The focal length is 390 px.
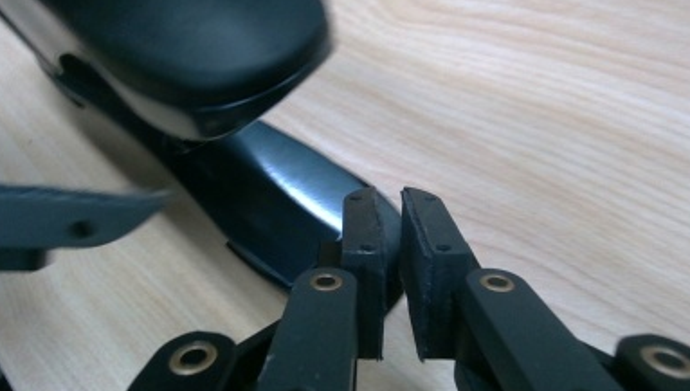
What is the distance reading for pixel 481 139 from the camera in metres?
0.16

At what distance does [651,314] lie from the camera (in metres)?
0.12

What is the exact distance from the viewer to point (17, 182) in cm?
19.2

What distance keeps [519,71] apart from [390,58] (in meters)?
0.06

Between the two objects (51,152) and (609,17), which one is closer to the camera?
(609,17)

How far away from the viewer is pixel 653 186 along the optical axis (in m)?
0.14

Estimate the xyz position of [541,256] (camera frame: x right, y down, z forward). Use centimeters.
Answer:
(6.7, 2.1, 13.1)

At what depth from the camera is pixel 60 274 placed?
6.38 inches

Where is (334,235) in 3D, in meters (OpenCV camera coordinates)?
(-0.003, 0.013, 0.132)

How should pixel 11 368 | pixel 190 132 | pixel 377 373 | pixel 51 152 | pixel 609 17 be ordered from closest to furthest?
pixel 190 132, pixel 377 373, pixel 11 368, pixel 609 17, pixel 51 152

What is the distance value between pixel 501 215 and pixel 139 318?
139 mm

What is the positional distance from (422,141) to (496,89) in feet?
0.14

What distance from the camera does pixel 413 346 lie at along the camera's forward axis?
125mm

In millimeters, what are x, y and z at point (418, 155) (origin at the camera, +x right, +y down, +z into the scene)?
(30, -16, 160)

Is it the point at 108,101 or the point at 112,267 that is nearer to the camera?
the point at 112,267

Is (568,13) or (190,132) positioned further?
(568,13)

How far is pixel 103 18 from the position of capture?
0.07 meters

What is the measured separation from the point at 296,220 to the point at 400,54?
0.10 meters

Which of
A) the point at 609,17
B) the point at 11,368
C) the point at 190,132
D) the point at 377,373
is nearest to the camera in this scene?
the point at 190,132

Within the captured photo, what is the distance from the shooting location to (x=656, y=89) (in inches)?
6.12

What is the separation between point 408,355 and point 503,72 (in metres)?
0.13

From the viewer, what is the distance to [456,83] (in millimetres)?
175

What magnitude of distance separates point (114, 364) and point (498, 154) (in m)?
0.16
